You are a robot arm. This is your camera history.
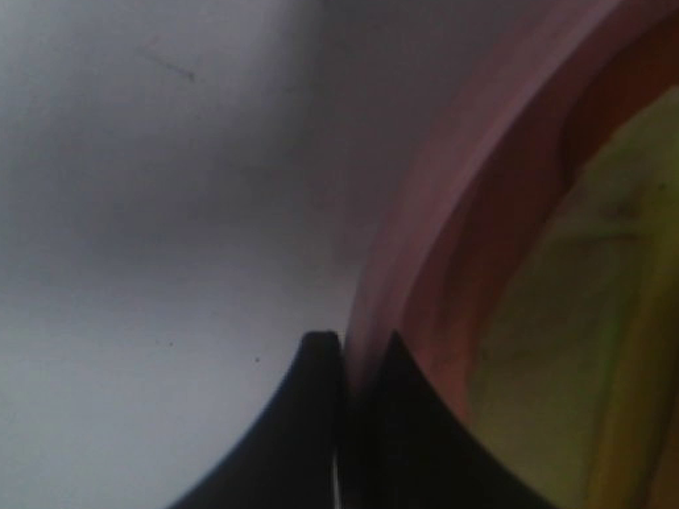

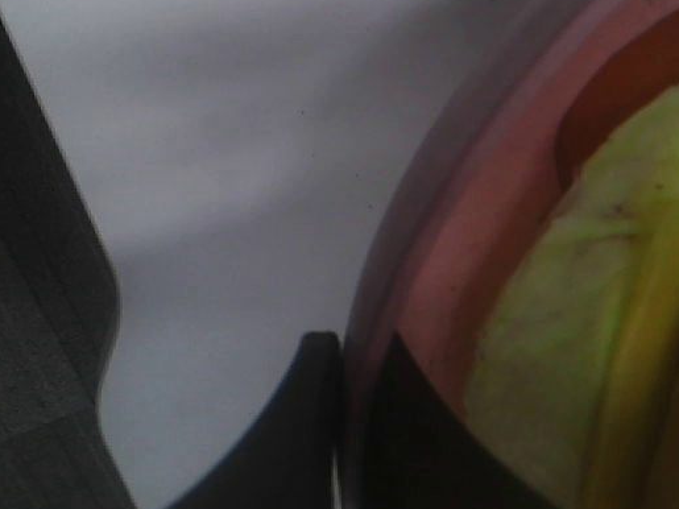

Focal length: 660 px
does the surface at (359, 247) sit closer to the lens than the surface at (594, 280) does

No

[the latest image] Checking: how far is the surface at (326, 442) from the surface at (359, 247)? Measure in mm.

148 millimeters

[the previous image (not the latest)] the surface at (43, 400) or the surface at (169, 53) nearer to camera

The surface at (169, 53)

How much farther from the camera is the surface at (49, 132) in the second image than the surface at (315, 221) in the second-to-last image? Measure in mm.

39 millimeters

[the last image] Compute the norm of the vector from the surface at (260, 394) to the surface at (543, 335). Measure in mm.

148 millimeters

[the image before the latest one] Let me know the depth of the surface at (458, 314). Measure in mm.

127 millimeters

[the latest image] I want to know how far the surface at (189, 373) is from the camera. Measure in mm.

239 millimeters

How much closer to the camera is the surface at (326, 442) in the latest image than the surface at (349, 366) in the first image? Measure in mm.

24 millimeters

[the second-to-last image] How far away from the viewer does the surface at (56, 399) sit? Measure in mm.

156 millimeters

